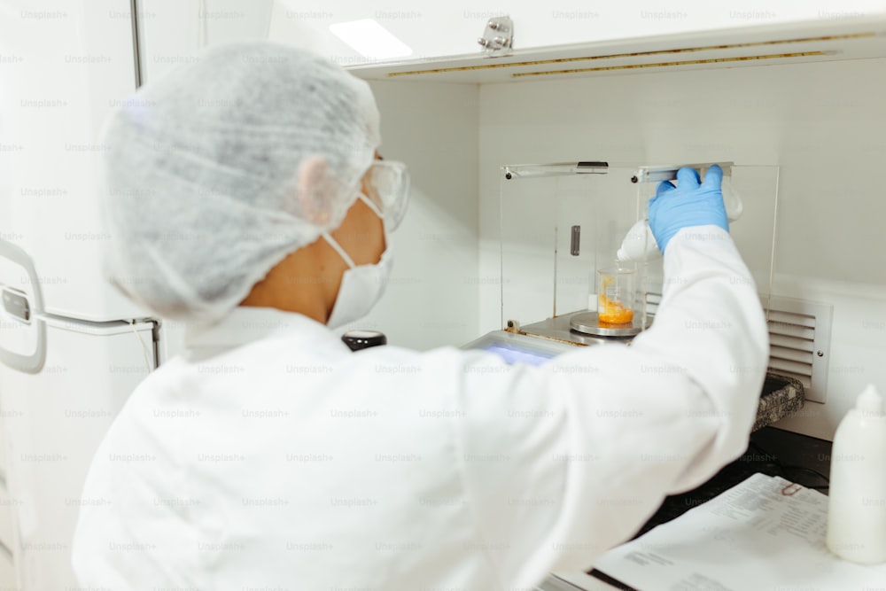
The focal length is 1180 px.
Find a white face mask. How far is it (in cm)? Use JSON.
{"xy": [360, 283], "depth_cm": 108.7}
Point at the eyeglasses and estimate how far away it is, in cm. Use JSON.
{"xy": [388, 190], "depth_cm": 109.3}
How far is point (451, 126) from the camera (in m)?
1.833
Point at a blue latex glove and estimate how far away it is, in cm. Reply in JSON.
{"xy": [687, 205], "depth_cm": 122.3}
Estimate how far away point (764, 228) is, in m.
1.512
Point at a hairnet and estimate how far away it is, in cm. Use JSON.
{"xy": [229, 173], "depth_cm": 96.8}
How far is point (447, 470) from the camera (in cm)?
94.6
